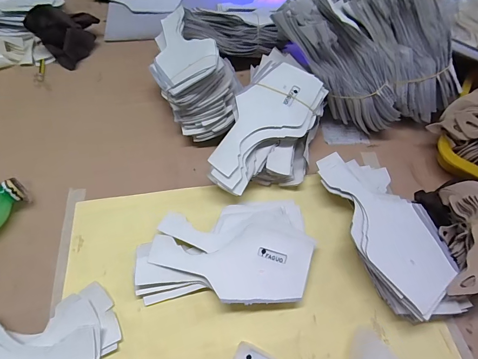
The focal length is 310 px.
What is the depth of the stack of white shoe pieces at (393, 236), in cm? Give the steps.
Opposite edges: (334, 152), (422, 322)
Actual size ~ 24.8 cm
Apparent size = sqrt((422 - 334)**2 + (322 - 152)**2) = 191 px
Distance from the camera = focal length * actual size / apparent size = 310 * 24.8 / 191 = 40.3 cm
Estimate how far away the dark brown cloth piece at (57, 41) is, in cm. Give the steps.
Opposite edges: (36, 5), (86, 57)
Actual size ~ 13.4 cm
Apparent size = sqrt((86 - 36)**2 + (57 - 5)**2) = 72 px
Distance from the camera = focal length * actual size / apparent size = 310 * 13.4 / 72 = 57.7 cm
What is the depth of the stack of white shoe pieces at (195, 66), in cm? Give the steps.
Opposite edges: (163, 19), (224, 133)
Actual size ~ 21.3 cm
Apparent size = sqrt((224 - 163)**2 + (133 - 19)**2) = 129 px
Distance from the camera = focal length * actual size / apparent size = 310 * 21.3 / 129 = 51.2 cm
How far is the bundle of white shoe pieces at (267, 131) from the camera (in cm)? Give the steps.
Opposite edges: (296, 62), (237, 195)
Actual size ~ 21.5 cm
Apparent size = sqrt((296 - 237)**2 + (195 - 62)**2) = 145 px
Distance from the camera = focal length * actual size / apparent size = 310 * 21.5 / 145 = 46.0 cm
